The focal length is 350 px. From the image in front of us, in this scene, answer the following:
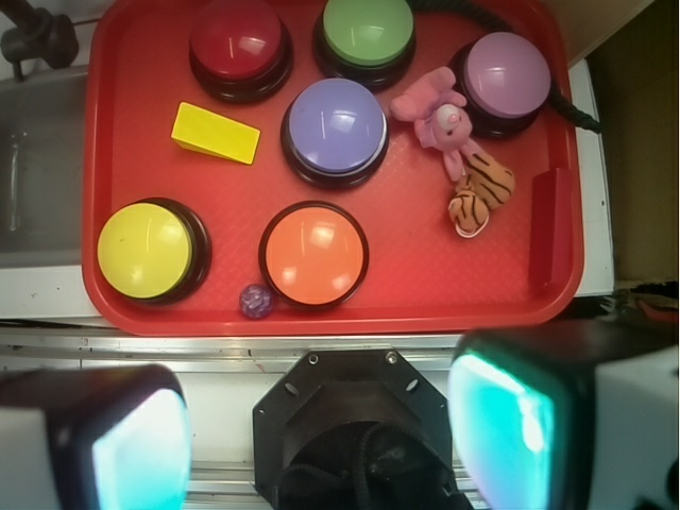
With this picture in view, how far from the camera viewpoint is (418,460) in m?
0.192

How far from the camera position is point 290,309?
0.925 feet

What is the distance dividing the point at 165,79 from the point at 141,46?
0.131 feet

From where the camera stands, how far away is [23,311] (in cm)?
28.2

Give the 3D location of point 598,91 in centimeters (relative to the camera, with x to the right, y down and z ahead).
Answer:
(26.2, -16.0, 30.6)

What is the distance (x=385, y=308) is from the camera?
0.287 metres

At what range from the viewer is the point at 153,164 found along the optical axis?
0.943 feet

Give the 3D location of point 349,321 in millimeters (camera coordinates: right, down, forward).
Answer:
(20, 48, 277)

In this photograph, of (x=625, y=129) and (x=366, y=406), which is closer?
(x=366, y=406)

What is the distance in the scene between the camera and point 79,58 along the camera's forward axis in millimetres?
291

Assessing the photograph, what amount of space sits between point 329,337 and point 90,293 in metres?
0.195

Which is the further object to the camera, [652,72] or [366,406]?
[652,72]

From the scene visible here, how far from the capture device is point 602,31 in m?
0.237

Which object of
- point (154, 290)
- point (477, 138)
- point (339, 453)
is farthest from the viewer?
point (477, 138)

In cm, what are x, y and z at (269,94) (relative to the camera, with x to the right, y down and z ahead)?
(-4.5, -13.9, 28.8)

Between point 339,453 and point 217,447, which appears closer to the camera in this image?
point 339,453

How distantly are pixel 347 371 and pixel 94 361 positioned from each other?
0.211 metres

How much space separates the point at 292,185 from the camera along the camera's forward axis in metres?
0.290

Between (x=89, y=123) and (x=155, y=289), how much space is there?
15.5 cm

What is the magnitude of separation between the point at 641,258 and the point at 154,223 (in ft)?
1.312

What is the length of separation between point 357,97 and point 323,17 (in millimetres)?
73

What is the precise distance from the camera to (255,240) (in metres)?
0.287

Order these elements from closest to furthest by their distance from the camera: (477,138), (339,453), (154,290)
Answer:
(339,453), (154,290), (477,138)
